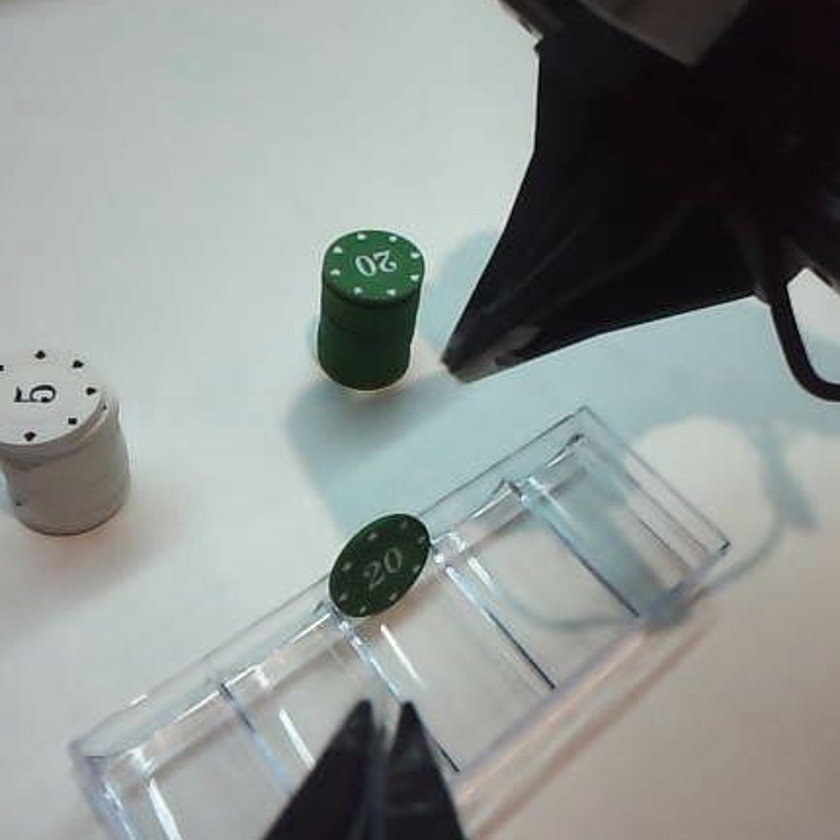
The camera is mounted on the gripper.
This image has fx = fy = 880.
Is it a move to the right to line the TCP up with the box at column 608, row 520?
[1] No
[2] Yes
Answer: 2
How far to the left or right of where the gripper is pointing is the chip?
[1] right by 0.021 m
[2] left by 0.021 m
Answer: 2
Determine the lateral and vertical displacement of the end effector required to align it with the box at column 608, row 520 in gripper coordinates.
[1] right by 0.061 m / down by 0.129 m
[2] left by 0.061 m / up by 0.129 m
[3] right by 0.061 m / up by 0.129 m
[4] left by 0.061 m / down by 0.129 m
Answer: 1
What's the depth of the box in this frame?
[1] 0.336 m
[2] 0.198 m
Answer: 1
